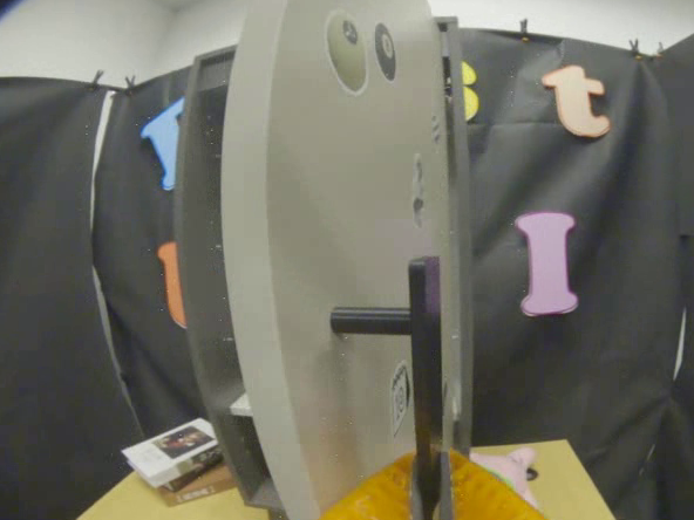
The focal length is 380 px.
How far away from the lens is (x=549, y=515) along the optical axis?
497 millimetres

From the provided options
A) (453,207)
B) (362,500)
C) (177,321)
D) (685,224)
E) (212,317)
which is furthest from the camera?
(177,321)

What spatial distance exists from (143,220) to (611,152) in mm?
1415

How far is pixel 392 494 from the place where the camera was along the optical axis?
0.329 ft

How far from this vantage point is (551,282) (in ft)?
2.962

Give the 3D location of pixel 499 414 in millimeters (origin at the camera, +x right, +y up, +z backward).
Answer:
(438, -518, -956)

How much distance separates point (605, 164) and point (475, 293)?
0.563 meters

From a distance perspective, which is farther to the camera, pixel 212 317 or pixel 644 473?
pixel 644 473

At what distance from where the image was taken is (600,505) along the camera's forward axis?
1.556 ft

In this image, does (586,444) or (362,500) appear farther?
(586,444)

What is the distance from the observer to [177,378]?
3.389 ft

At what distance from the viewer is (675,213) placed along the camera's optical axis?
0.743 m

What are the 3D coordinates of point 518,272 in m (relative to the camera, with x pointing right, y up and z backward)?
(0.453, -0.030, -0.933)

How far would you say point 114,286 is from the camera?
3.547 ft

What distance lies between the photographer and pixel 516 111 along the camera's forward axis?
3.035 feet

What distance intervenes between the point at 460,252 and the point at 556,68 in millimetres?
936

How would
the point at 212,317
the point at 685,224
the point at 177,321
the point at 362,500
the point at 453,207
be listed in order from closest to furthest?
1. the point at 362,500
2. the point at 453,207
3. the point at 212,317
4. the point at 685,224
5. the point at 177,321

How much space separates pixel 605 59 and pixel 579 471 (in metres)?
1.366

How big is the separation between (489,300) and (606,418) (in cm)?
58.7

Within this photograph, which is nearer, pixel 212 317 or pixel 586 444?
pixel 212 317

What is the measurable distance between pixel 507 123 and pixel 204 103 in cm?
80.0

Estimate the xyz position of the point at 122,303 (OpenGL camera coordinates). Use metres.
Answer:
(-0.751, -0.131, -1.074)

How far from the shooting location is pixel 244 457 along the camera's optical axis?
56.1 centimetres
